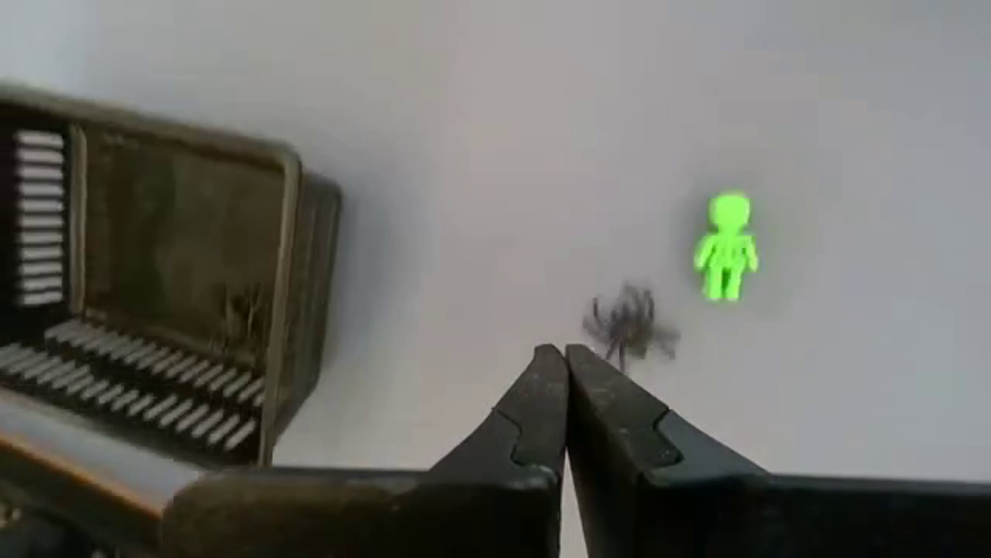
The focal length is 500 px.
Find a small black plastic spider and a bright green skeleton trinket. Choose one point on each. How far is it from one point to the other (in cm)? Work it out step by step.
Small black plastic spider: pixel (627, 332), depth ≈ 18.3 cm
Bright green skeleton trinket: pixel (728, 248), depth ≈ 15.9 cm
Offset across the image ≈ 3.9 cm
Depth offset = 18.3 - 15.9 = 2.4 cm
Distance = sqrt(offset across the image^2 + depth offset^2) = sqrt(3.9^2 + 2.4^2) = 4.6 cm
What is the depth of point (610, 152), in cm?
17.3
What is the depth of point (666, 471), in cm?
5.6
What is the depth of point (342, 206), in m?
0.196
